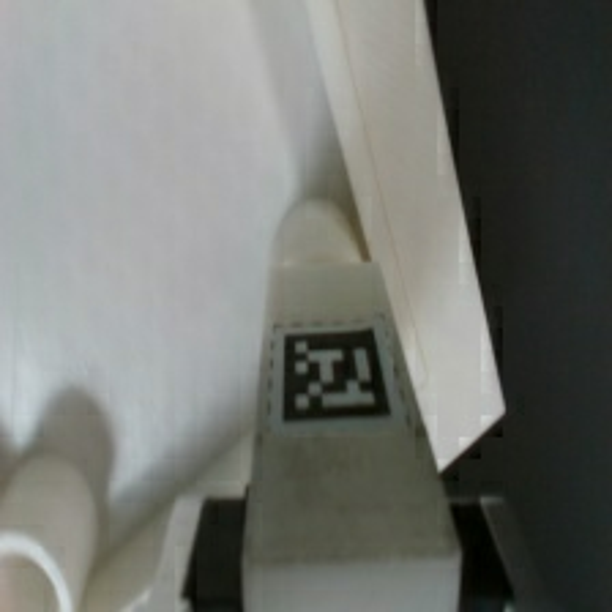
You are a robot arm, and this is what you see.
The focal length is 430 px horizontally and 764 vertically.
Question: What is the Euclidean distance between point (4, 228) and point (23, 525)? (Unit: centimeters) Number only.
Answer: 5.5

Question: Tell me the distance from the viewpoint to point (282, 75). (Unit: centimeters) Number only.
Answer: 13.9

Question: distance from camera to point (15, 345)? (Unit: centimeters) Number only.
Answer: 15.1

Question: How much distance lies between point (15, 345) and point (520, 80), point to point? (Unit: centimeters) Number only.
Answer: 18.2

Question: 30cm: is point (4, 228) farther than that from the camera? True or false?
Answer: False.

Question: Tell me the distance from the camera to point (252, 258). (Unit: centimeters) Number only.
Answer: 15.1

